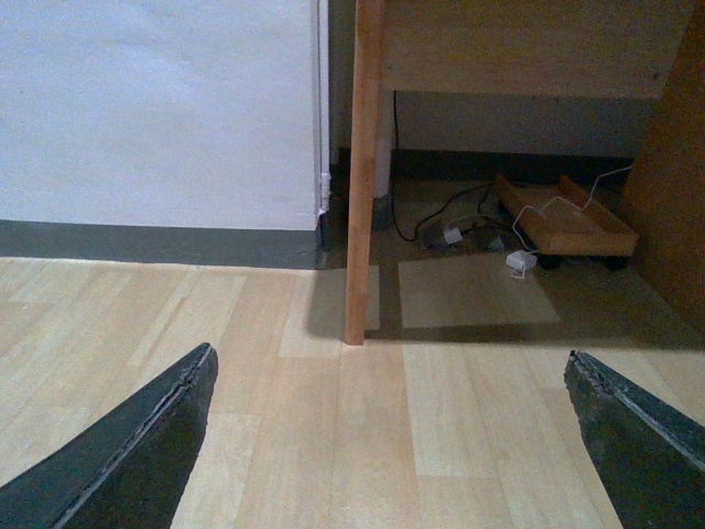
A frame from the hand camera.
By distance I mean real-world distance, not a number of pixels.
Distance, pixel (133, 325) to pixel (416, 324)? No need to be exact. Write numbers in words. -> Sixty centimetres
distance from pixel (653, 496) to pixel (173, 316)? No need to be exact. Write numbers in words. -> Ninety-nine centimetres
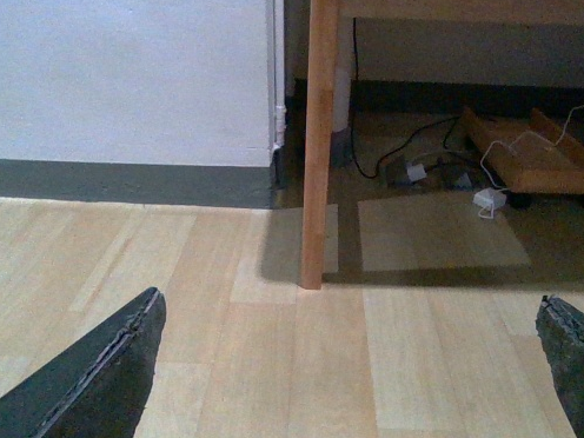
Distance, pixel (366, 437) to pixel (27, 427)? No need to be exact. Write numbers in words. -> Sixty-five centimetres
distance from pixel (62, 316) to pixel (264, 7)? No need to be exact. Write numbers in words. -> Sixty-seven centimetres
